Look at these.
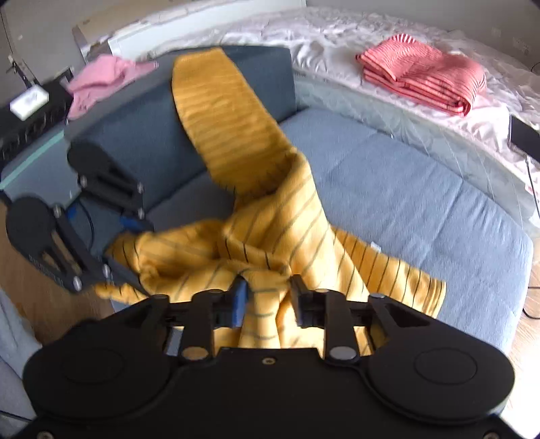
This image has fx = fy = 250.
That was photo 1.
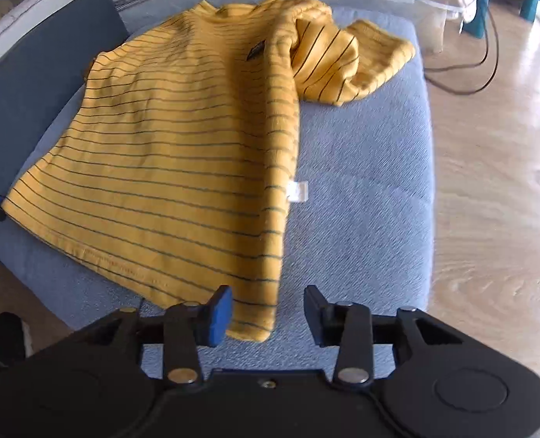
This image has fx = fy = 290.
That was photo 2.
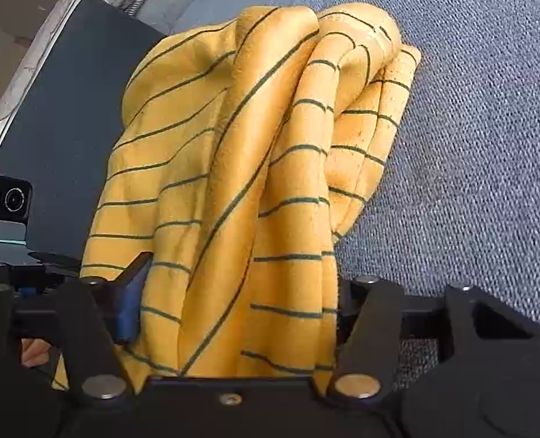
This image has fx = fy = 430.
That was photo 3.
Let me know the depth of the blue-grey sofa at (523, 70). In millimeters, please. ~128 millimeters
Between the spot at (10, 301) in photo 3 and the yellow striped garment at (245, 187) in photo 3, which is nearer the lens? the spot at (10, 301) in photo 3
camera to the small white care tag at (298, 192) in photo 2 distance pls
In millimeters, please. ~214 millimeters
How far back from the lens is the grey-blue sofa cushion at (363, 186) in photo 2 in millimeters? ~212 millimeters
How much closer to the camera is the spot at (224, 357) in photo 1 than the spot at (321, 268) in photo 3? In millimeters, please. 42 millimeters
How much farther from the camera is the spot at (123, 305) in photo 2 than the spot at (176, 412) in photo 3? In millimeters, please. 152 millimeters
